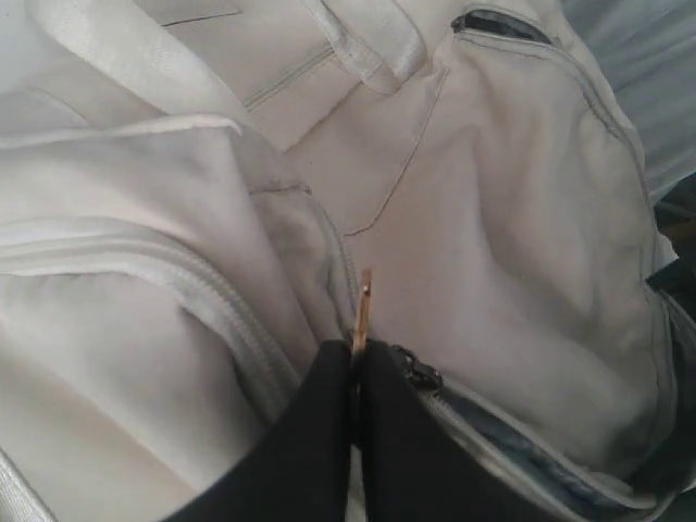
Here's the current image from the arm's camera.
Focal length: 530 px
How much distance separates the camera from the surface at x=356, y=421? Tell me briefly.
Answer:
The surface at x=356, y=421 sits 10.2 cm from the camera.
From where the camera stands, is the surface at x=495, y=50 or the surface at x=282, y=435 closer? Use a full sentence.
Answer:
The nearer to the camera, of the surface at x=495, y=50 and the surface at x=282, y=435, is the surface at x=282, y=435.
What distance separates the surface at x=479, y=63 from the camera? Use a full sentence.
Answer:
The z-distance from the camera to the surface at x=479, y=63 is 38.5 cm.
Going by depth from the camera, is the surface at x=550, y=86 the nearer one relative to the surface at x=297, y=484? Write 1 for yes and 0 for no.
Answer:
0
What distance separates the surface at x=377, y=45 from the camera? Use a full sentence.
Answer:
From the viewpoint of this photo, the surface at x=377, y=45 is 39.3 cm away.
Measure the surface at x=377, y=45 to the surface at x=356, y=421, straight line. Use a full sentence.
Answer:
The estimated distance from the surface at x=356, y=421 to the surface at x=377, y=45 is 34.0 cm.
